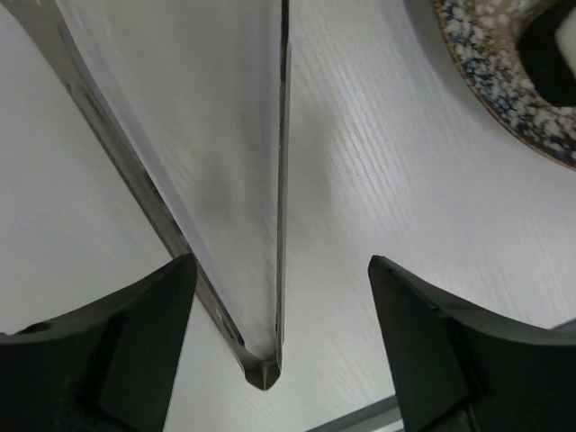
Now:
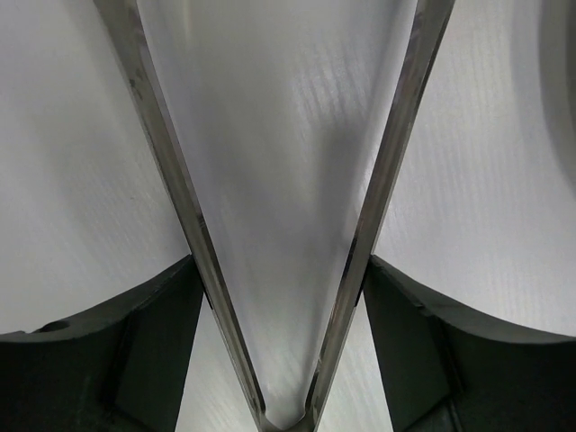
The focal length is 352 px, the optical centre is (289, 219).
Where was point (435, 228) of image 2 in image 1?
[348, 162]
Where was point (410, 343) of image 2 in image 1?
on the gripper
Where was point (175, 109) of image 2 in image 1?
[112, 97]
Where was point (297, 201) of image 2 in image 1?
[226, 156]
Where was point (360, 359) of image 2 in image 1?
[314, 288]
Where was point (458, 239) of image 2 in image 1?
[371, 169]
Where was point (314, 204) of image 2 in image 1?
[240, 157]
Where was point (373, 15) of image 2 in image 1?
out of view
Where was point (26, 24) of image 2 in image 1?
out of view
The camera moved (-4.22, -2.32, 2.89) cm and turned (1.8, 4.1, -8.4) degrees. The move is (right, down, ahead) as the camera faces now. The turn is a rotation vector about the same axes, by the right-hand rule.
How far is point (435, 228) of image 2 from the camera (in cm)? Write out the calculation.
Match in image 1: (348, 162)
Lens distortion: small
With the camera's turn undone = (348, 162) rotated by (-1.8, -4.1, 8.4) degrees = (329, 181)
Parallax in x = 329 - 435 = -106 px
Pixels from centre = 329 - 289 = 40 px
Depth = (focal length * move right - pixels from centre * move ahead) / parallax = (352 * (-4.22) - 40 * 2.89) / (-106) = (-1485.44 - 115.6) / (-106) = -1601.04 / (-106) = 15.1 cm
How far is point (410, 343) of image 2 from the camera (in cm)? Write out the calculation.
Match in image 1: it moves with the camera, so can't triangulate
Depth: about 9.5 cm
